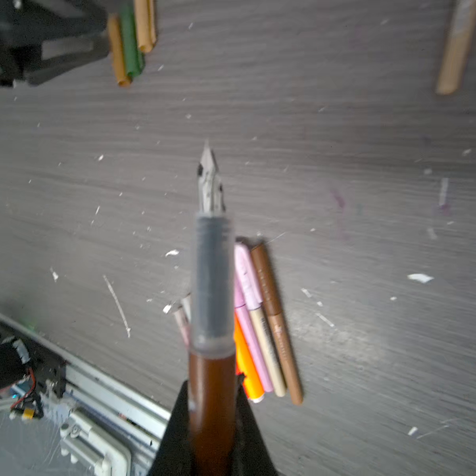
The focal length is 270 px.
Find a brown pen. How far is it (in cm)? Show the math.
Position in the image: (261, 260)
Opposite edges: (257, 245), (298, 404)
Apparent size = √((298 − 257)² + (404 − 245)²) = 164 px
Real size ≈ 13.8 cm
Depth = focal length × real size / apparent size = 270 × 13.8 / 164 = 22.7 cm
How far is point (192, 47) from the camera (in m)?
0.239
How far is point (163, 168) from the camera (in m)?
0.272
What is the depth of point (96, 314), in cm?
34.9
